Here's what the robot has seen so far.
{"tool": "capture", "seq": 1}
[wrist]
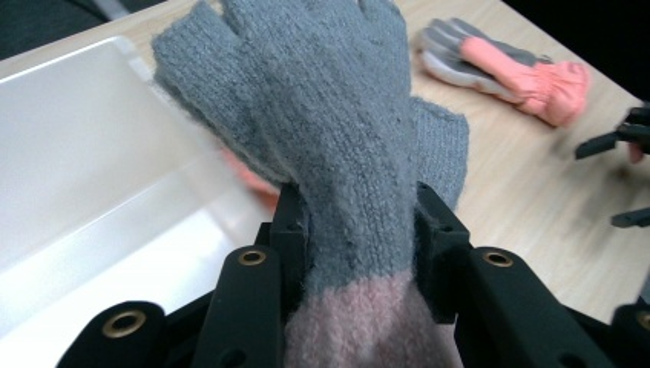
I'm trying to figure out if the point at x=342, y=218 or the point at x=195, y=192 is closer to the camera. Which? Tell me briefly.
Should be the point at x=342, y=218.
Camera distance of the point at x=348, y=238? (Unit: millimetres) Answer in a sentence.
The point at x=348, y=238 sits about 84 mm away.
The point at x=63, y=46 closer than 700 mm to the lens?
Yes
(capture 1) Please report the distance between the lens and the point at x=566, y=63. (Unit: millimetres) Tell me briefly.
Looks like 412 mm.
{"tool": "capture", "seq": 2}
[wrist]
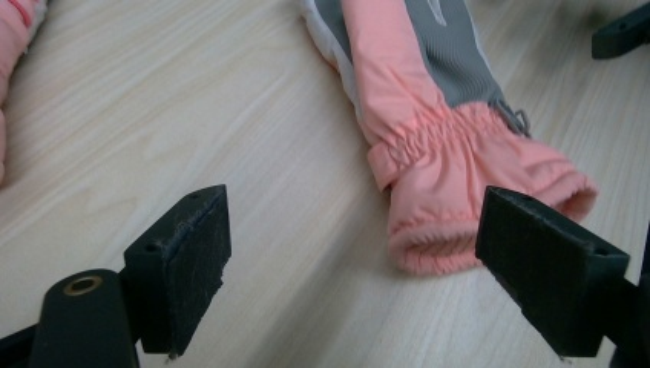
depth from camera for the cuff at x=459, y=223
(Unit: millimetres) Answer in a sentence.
It's 134 mm away.
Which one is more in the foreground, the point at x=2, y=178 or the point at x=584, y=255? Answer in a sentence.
It looks like the point at x=584, y=255 is nearer.
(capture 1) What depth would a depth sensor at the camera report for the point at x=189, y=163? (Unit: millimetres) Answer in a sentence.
I'd say 291 mm.
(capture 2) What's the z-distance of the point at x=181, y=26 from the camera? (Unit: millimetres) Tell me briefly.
Close to 217 mm.
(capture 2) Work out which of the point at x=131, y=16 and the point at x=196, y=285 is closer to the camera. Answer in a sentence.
That's the point at x=196, y=285.
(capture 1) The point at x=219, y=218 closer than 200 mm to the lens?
No
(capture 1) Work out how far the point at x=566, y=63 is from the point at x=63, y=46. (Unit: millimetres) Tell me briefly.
roughly 589 mm
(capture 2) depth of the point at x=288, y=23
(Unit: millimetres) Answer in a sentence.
The camera is 230 mm from the point at x=288, y=23.
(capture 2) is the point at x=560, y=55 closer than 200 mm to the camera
No
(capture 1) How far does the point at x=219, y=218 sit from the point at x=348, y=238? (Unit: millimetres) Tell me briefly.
approx 232 mm
